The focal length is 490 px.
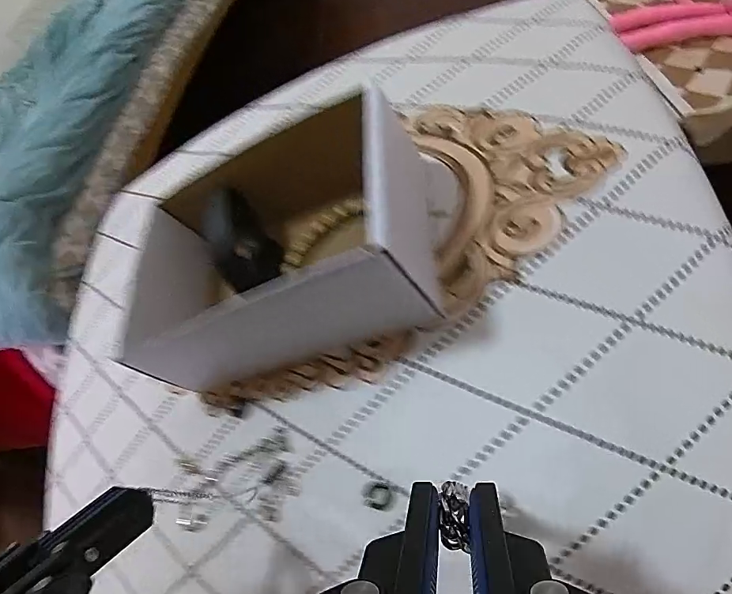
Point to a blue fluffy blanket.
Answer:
(29, 152)

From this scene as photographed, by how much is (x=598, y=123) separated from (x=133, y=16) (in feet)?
3.259

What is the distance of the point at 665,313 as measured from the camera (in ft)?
0.624

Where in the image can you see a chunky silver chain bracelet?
(454, 520)

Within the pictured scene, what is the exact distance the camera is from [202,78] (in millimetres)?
1858

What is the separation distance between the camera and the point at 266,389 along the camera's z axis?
0.937 ft

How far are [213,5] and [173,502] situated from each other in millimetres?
1240

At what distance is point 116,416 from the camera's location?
36.1cm

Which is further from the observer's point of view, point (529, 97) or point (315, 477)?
point (529, 97)

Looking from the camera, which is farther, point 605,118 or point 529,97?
point 529,97

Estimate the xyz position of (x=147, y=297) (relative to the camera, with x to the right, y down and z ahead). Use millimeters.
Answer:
(-143, -4, 297)

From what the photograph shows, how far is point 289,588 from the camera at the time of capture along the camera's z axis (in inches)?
8.68

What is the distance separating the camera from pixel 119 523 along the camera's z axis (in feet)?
0.540

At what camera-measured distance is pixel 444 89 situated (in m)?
0.335

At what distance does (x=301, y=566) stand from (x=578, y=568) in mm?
139

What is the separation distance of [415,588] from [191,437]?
0.875ft

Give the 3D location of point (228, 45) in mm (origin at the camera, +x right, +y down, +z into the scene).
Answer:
(-656, -1142, 1938)

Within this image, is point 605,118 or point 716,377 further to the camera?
point 605,118

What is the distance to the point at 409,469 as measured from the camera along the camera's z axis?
219 mm
